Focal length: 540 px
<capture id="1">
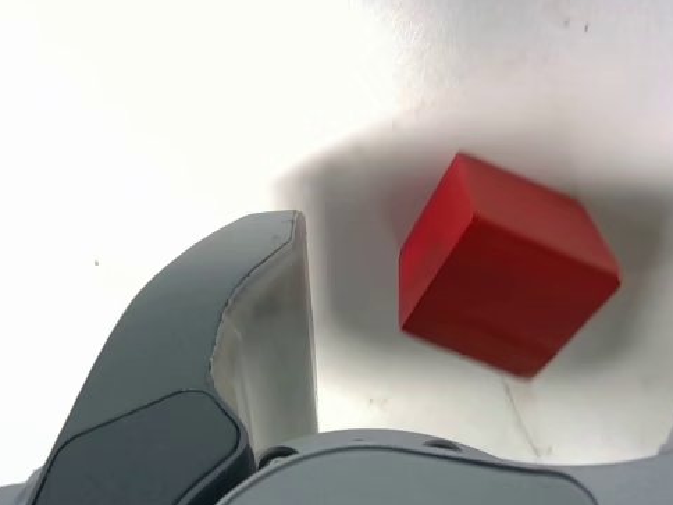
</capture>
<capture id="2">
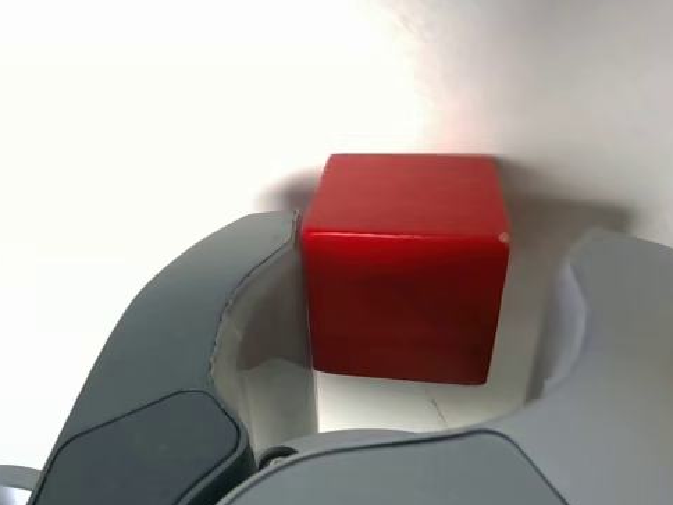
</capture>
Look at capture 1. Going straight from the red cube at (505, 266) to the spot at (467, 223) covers 1.5 cm.
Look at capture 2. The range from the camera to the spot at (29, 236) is 17.1 cm.
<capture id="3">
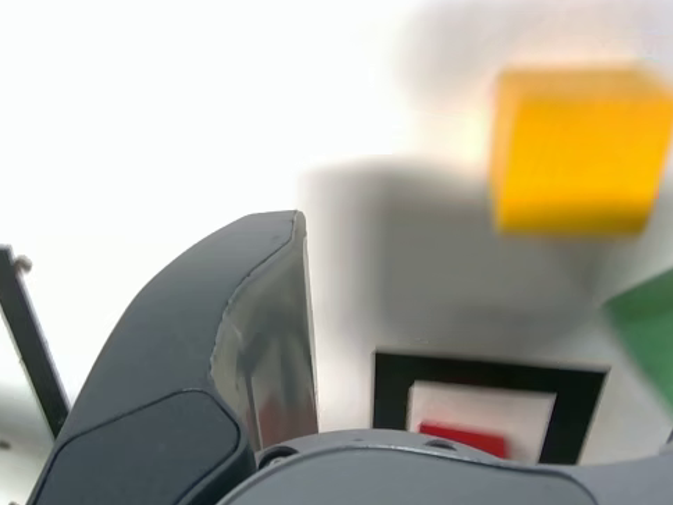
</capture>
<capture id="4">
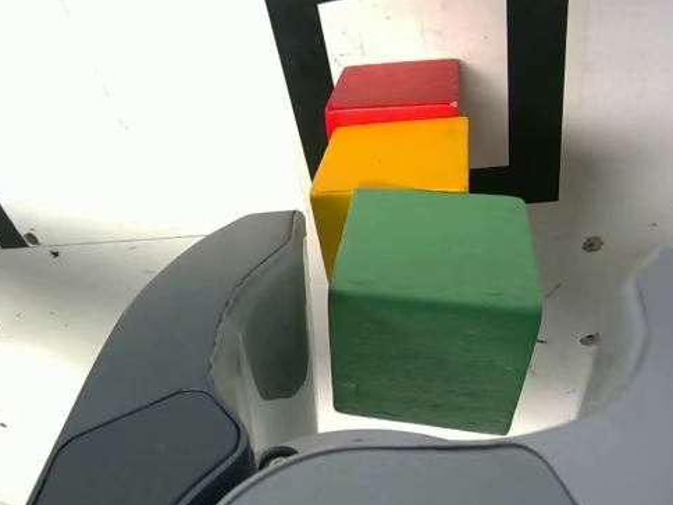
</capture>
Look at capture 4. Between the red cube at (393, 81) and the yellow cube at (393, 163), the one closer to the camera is the yellow cube.
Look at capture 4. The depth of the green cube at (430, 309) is 10.1 cm.
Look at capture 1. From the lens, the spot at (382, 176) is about 16.6 cm away.
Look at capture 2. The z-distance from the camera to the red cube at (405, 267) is 10.3 cm.
